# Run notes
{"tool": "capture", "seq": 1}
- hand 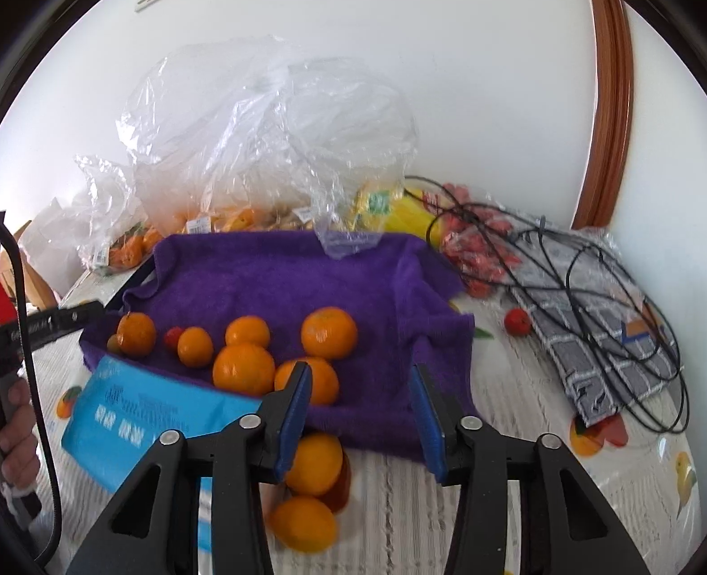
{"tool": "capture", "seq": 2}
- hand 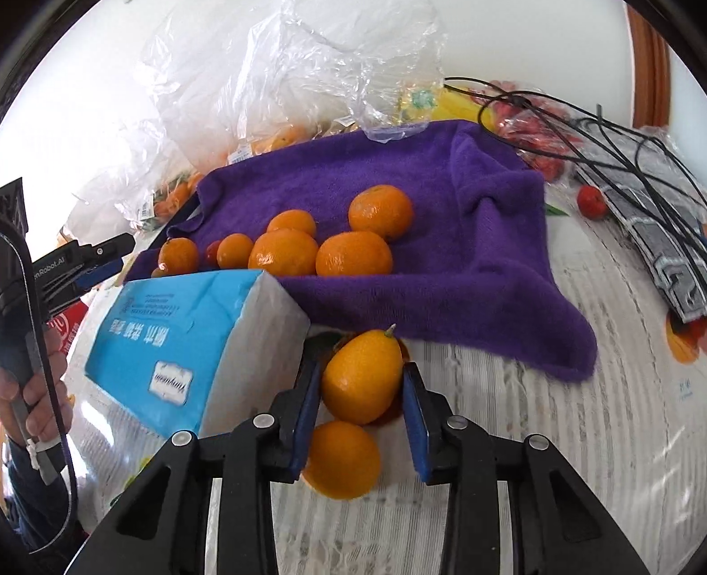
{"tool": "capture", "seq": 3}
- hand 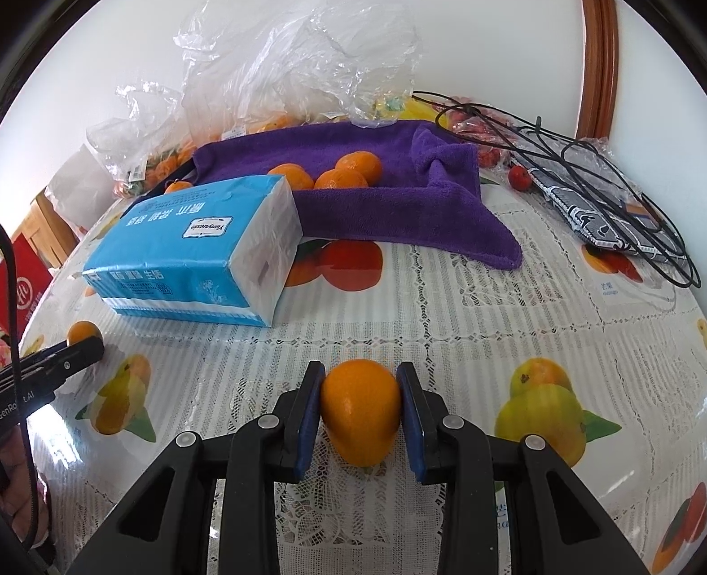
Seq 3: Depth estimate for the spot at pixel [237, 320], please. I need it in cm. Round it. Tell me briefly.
That's 15cm.
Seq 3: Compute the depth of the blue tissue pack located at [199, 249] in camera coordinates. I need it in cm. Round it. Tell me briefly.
About 11cm from the camera.
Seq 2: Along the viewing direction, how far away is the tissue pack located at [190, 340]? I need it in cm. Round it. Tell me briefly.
Looks like 10cm.
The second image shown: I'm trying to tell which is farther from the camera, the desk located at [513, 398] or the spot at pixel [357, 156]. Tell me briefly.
The spot at pixel [357, 156] lies farther out.
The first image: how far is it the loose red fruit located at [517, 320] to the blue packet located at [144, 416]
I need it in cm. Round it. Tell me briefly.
About 29cm, straight-line.
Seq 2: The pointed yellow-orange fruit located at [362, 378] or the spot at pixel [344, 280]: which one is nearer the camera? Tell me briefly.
That's the pointed yellow-orange fruit located at [362, 378].
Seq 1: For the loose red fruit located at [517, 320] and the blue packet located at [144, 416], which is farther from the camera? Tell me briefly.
It's the loose red fruit.
